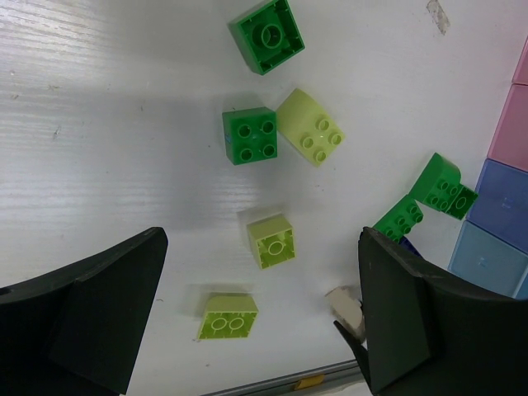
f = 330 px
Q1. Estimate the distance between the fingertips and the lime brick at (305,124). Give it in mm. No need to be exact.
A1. 105

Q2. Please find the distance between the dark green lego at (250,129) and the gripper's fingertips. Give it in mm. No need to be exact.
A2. 82

